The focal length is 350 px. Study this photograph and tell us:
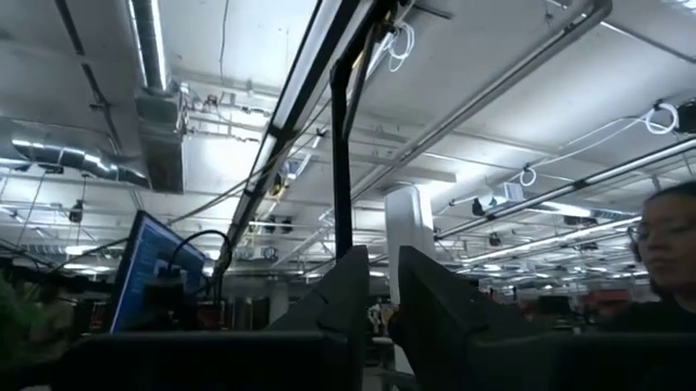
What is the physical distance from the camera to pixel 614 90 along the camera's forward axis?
3.017m

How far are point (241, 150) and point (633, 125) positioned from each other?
384.8cm

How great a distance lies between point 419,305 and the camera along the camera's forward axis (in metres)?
0.082

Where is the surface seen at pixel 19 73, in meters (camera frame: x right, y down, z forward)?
(-2.311, -0.875, 2.431)

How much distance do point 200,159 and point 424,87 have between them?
87.39 inches

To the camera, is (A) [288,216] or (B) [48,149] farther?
(A) [288,216]

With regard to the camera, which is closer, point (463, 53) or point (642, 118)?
point (463, 53)

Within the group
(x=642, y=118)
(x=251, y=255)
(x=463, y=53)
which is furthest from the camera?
(x=251, y=255)

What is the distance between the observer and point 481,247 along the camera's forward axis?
214.01 inches

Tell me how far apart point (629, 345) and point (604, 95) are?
386.1 centimetres

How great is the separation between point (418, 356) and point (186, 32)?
2.592 metres

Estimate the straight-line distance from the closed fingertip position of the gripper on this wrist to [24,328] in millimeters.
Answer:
563

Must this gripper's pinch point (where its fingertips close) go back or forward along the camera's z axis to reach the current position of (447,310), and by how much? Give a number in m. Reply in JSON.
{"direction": "back", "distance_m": 0.043}

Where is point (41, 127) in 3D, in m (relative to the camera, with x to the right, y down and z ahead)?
(-2.611, -0.603, 2.942)

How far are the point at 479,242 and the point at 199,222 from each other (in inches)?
159.58

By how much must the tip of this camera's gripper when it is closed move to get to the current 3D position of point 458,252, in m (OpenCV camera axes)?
(1.657, 0.816, 5.362)

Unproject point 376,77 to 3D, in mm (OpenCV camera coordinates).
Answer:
(207, -978, 2836)

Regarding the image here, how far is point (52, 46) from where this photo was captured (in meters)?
2.240

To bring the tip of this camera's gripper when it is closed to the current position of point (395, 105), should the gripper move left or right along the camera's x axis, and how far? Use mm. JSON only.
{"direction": "right", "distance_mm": 389}

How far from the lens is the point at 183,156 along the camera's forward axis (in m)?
3.196

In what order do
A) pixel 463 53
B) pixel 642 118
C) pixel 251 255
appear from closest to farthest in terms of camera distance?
pixel 463 53
pixel 642 118
pixel 251 255

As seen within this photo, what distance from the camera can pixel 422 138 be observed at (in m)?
3.502

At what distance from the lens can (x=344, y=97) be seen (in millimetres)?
998

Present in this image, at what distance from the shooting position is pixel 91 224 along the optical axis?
14.681 ft

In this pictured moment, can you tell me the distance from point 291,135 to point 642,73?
2832 mm

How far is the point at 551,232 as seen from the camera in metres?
5.370

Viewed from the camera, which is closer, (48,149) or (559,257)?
(48,149)
